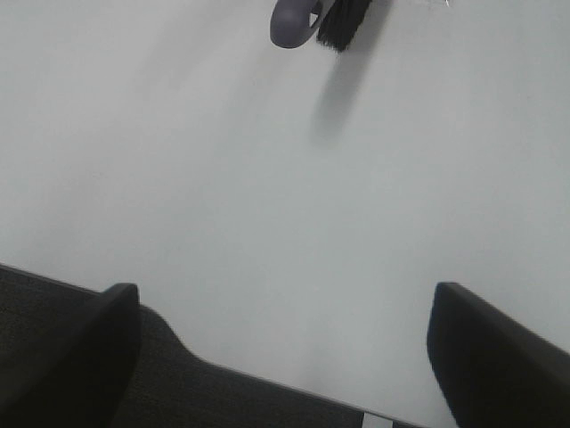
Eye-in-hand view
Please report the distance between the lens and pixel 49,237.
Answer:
Looks like 34.3cm.
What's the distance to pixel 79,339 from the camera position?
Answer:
Maybe 8.7cm.
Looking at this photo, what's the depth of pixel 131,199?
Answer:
Estimated at 36.1cm.
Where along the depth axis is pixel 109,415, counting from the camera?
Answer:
10.1cm or so.
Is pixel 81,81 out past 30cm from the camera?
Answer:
yes
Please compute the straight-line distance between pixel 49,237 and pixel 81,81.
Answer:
Somewhere around 15.6cm.
